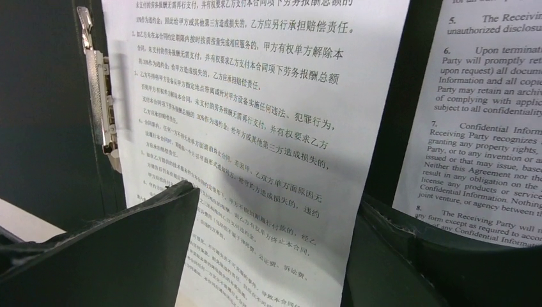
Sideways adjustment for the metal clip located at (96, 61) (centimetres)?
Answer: left: 11.8 centimetres
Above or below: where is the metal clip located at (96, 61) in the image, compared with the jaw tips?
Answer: above
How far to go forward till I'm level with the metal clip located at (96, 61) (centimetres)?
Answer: about 9.2 centimetres
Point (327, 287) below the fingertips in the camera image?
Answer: yes
